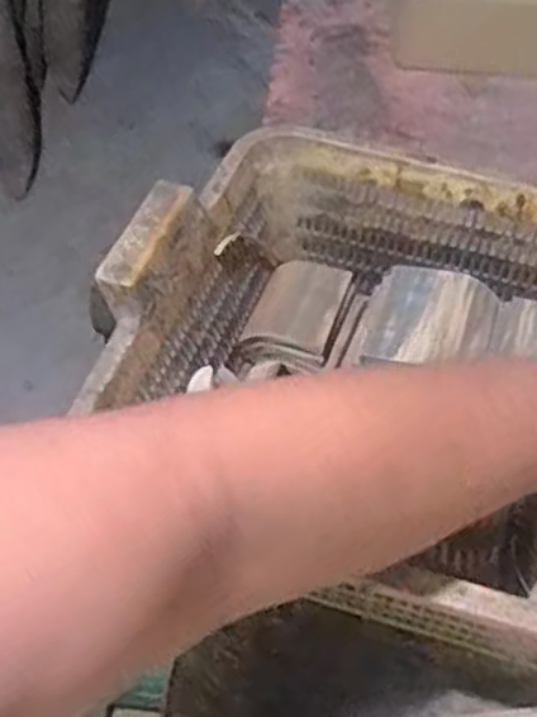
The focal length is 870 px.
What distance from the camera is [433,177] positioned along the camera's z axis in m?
0.55

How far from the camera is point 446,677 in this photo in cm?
43.2

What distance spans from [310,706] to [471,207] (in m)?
0.31

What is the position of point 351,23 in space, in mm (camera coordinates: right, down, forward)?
(83, -329, 856)

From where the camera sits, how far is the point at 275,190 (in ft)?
1.88

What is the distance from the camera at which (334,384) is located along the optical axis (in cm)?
29.3

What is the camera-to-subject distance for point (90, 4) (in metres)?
1.93

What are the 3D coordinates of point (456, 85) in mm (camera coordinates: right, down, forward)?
(176, -253, 804)

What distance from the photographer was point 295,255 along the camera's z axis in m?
0.59

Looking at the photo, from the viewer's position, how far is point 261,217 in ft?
1.91

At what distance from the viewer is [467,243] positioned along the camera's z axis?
0.56 m

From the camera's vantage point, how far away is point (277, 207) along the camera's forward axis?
1.898ft

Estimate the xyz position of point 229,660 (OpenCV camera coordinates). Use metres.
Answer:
(-0.019, 0.152, 0.435)
